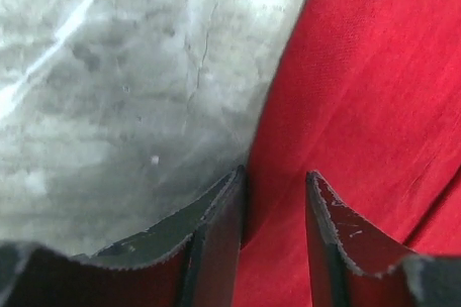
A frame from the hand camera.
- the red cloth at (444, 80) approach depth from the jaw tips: 58 millimetres
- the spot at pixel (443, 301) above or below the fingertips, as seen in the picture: below
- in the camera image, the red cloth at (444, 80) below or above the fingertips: above
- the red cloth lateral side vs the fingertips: right
